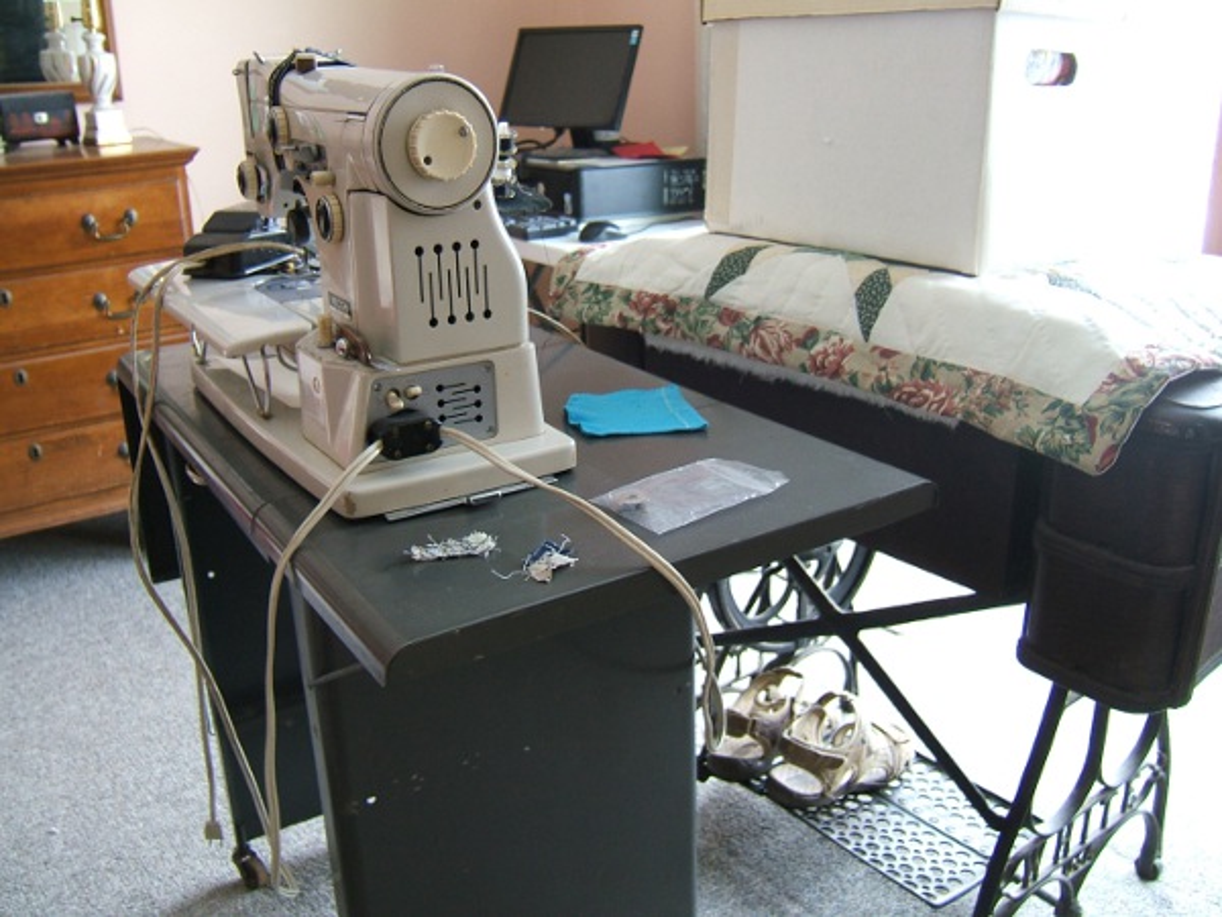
Please tell me the depth of the sandal at (x=836, y=754) as seen from the camera. [metres]
The sandal at (x=836, y=754) sits about 2.58 meters away.
